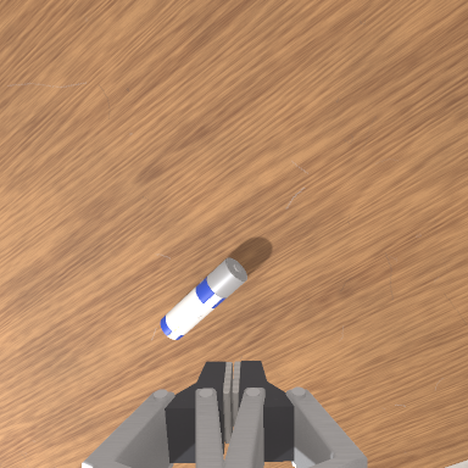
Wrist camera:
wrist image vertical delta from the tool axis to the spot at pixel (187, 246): 22mm up
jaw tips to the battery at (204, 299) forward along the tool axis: 94mm
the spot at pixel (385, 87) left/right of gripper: right
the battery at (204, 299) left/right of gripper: left
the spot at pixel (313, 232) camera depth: 252mm
